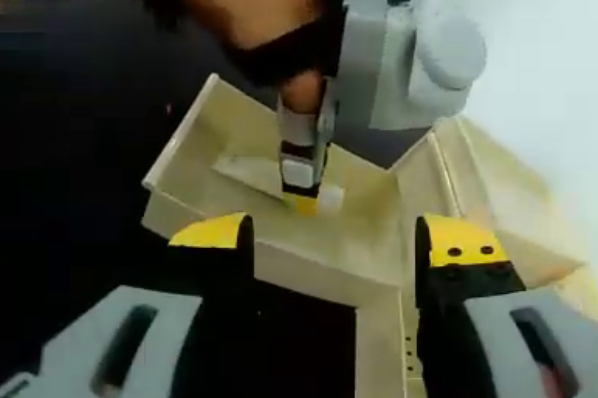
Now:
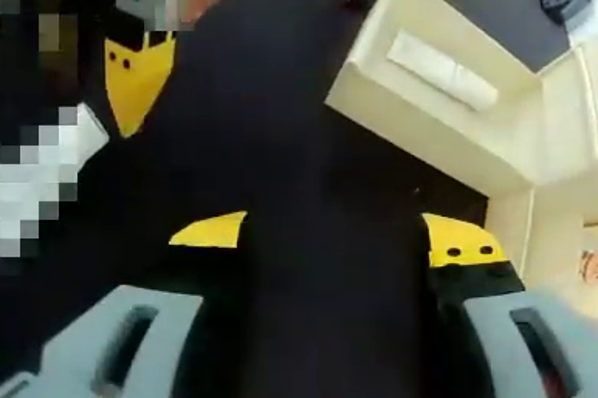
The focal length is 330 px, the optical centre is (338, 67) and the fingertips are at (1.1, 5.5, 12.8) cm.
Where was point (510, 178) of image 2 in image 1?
[369, 286]
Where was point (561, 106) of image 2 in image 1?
[420, 196]
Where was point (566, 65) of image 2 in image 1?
[419, 154]
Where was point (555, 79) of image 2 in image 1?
[410, 171]
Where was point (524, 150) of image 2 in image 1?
[384, 252]
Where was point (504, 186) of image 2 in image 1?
[365, 294]
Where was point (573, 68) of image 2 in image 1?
[428, 156]
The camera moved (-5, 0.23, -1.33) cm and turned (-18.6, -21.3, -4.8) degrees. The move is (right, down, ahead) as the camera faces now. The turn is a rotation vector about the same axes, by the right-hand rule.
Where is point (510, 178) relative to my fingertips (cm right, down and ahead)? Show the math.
In image 1: (369, 286)
Lens distortion: too large to triangulate
Estimated depth ≈ 23.3 cm
Right of the camera ≈ 14.1 cm
Down from the camera ≈ 9.2 cm
From the fingertips = (right, down, depth) − fingertips = (14.1, 9.2, 23.3) − (1.1, 5.5, 12.8) = (13.0, 3.7, 10.5) cm
If I closed now, would that point be between the fingertips? no
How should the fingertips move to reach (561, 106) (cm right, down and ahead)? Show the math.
In image 1: (420, 196)
Lens distortion: too large to triangulate
Estimated depth ≈ 25.0 cm
Right of the camera ≈ 20.5 cm
Down from the camera ≈ 3.5 cm
From the fingertips = (right, down, depth) − fingertips = (20.5, 3.5, 25.0) − (1.1, 5.5, 12.8) = (19.4, -2.0, 12.2) cm
If I closed now, would that point be between the fingertips? no
